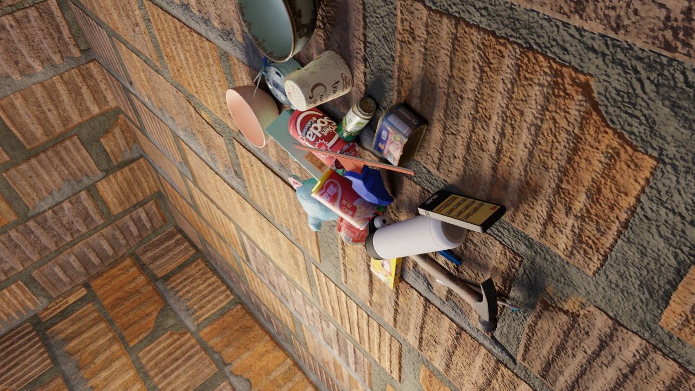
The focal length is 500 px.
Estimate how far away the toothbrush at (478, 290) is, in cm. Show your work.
Opposite edges: (436, 279), (520, 311)
Actual size parallel to the image plane ~ 16.4 cm
Size in the image = sqrt((520 - 436)**2 + (311 - 279)**2) = 90 px
Distance = focal length * actual size / size in the image = 500 * 16.4 / 90 = 91.1 cm
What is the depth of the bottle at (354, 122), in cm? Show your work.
Opposite edges: (372, 99), (341, 138)
Actual size parallel to the image plane ~ 8.9 cm
Size in the image = sqrt((372 - 341)**2 + (138 - 99)**2) = 50 px
Distance = focal length * actual size / size in the image = 500 * 8.9 / 50 = 89.0 cm
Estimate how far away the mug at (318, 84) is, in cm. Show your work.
Opposite edges: (287, 97), (349, 66)
Actual size parallel to the image plane ~ 12.2 cm
Size in the image = sqrt((349 - 287)**2 + (97 - 66)**2) = 69 px
Distance = focal length * actual size / size in the image = 500 * 12.2 / 69 = 88.4 cm
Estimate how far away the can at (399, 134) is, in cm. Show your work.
Opposite edges: (415, 114), (381, 156)
Actual size parallel to the image plane ~ 8.6 cm
Size in the image = sqrt((415 - 381)**2 + (156 - 114)**2) = 54 px
Distance = focal length * actual size / size in the image = 500 * 8.6 / 54 = 79.6 cm
